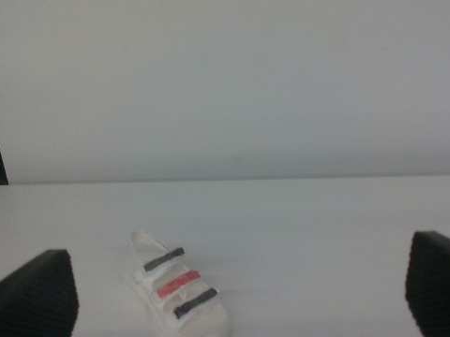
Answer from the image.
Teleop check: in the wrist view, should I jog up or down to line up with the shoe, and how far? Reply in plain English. According to the wrist camera, the shoe sits relative to the claw's center line at 0.141 m down.
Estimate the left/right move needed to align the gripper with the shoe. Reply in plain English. The TCP must translate sideways to align with the shoe, by 0.041 m to the left.
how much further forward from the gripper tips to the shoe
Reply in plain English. The forward offset of the shoe from the gripper's fingertips along the gripper's pointing direction is 0.174 m.
